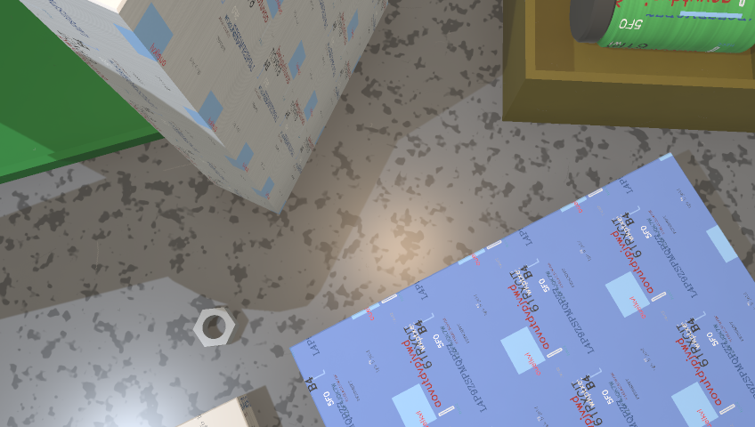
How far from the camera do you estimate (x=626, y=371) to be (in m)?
0.361

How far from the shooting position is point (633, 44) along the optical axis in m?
0.424

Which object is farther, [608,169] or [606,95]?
[608,169]

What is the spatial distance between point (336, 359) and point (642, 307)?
194 mm

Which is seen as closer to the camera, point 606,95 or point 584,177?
point 606,95

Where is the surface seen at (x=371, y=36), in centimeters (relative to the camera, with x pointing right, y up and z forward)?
(-0.5, 14.2, 47.0)

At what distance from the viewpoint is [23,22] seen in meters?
0.471

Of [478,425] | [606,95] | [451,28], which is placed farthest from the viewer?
[451,28]

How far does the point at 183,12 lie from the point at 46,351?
1.058ft

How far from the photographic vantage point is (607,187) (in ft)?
1.267

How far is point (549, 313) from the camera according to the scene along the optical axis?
14.53 inches

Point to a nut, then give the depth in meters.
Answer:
[205, 321], 0.412 meters

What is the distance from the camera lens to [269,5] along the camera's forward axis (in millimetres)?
264

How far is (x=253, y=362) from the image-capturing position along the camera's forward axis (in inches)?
16.39

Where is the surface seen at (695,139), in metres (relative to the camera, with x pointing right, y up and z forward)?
(0.244, 0.057, 0.449)

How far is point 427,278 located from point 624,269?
12.6cm

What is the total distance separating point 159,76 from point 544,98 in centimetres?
27.6

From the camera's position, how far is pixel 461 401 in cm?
35.8
